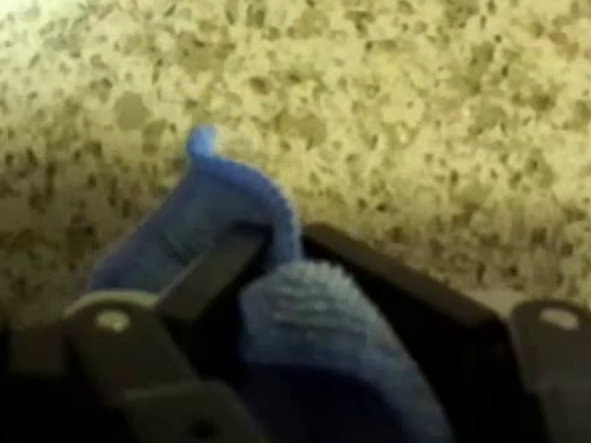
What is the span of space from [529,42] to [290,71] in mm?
51

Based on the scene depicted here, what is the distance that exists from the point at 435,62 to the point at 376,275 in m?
0.09

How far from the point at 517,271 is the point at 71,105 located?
10.1 cm

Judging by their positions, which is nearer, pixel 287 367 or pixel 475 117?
pixel 287 367

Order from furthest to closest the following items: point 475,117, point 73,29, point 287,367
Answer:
point 475,117 → point 73,29 → point 287,367

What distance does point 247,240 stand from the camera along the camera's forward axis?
153 millimetres

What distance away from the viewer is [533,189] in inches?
8.95

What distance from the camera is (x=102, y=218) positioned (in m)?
0.20

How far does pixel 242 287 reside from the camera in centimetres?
14.2

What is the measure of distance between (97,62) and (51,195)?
2.9 cm

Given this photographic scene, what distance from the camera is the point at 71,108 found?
7.91 inches

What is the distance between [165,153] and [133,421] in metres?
0.11

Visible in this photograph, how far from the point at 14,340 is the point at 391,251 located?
0.385ft

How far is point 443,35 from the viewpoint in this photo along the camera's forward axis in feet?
0.72

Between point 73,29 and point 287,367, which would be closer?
point 287,367

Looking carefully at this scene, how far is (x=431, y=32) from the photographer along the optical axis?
0.714ft

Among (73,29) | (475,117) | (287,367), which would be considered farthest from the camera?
(475,117)

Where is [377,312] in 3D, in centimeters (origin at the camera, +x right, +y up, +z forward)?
(1.0, -1.2, 14.1)

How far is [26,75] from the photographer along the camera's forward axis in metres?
0.20

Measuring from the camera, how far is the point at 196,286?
0.14 meters

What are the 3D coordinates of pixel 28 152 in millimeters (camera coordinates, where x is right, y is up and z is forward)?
(-54, 14, 200)

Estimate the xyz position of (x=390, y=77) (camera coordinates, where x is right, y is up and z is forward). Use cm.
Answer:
(1.9, 3.0, 21.7)
